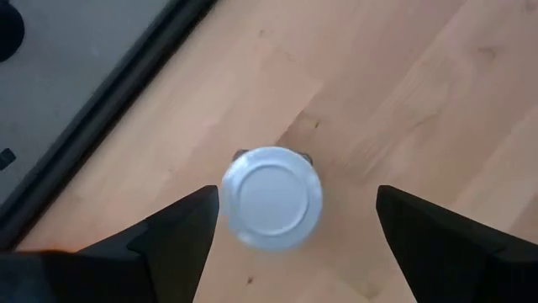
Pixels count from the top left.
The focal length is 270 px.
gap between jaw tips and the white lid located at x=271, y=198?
Something like 1.1 centimetres.
